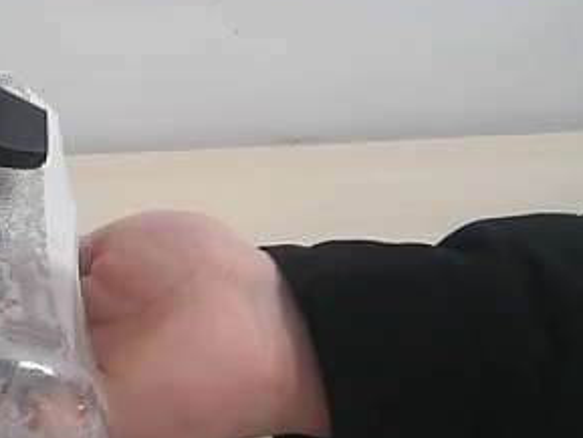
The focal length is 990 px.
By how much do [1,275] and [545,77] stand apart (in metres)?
0.59

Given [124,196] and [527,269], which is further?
[124,196]

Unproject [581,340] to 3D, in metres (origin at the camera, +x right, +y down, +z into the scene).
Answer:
(0.085, 0.036, 0.307)

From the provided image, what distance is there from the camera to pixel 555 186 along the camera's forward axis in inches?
25.79

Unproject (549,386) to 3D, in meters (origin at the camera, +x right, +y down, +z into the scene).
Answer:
(0.075, 0.050, 0.304)

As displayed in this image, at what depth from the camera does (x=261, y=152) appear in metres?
0.69

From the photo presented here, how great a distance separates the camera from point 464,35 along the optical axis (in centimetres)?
71.0

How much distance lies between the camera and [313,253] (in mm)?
312

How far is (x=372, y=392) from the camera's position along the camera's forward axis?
0.954 ft

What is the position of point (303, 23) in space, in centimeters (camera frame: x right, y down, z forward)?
(0.7, -13.1, 68.1)

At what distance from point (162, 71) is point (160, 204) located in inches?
4.44

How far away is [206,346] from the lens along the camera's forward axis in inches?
10.66

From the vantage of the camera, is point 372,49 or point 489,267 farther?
point 372,49

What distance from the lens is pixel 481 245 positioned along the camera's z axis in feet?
1.07

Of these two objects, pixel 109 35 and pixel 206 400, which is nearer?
pixel 206 400

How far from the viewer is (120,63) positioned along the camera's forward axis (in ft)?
2.20

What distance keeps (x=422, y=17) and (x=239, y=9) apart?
0.414ft

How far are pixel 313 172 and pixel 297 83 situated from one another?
0.08m

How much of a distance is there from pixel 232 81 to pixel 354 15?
0.09 meters

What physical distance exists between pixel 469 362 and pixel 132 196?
362mm

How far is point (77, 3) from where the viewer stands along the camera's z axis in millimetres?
642
